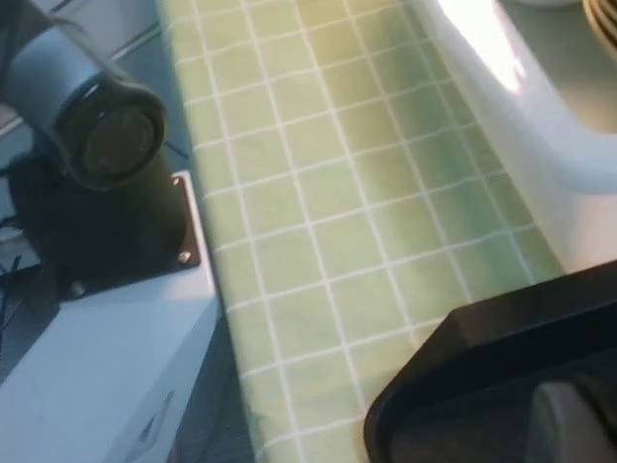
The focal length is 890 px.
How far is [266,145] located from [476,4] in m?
0.20

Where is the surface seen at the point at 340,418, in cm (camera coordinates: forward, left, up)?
(49.5, -1.8, -10.3)

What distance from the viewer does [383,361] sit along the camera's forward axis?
512 mm

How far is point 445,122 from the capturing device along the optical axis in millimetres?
619

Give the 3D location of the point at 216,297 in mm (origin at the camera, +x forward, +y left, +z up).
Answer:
(572, 58, -42)

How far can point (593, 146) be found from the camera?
0.40 meters

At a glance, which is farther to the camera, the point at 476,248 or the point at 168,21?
the point at 168,21

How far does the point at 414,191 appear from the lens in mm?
585

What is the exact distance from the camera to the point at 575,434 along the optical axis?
0.10m

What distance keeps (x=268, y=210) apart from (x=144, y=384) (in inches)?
5.40

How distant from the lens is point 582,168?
394mm

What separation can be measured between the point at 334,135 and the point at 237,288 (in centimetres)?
13.8

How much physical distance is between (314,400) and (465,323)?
95mm

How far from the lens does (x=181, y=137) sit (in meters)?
0.71

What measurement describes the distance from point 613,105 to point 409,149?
0.14 metres

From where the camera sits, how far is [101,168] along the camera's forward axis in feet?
1.64

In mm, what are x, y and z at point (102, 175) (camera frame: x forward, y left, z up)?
(502, 115, 31)

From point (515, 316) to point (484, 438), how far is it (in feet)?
0.22

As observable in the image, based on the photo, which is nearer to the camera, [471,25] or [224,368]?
[471,25]

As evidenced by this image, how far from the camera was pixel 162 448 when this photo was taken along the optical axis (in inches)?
23.64

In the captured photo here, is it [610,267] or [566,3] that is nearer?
[610,267]
